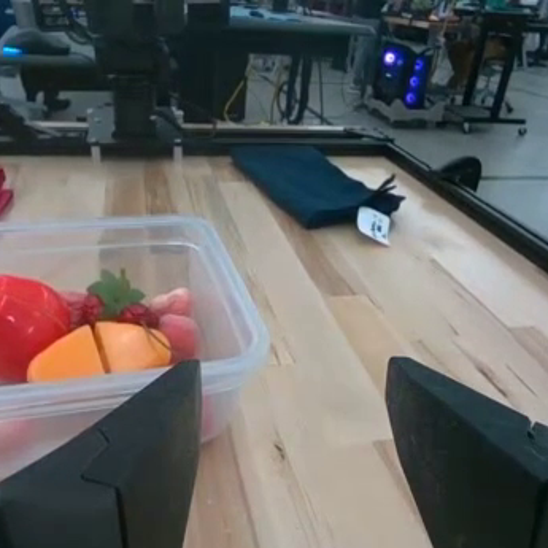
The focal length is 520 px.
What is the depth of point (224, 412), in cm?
26.6
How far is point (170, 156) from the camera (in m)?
0.695
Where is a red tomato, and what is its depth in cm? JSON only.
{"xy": [13, 316], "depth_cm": 28.0}
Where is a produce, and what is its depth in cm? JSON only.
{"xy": [70, 358], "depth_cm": 27.4}
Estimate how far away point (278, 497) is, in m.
0.251
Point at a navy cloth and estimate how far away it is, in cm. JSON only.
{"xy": [296, 175], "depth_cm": 61.8}
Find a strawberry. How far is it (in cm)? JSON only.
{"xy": [137, 315], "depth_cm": 31.2}
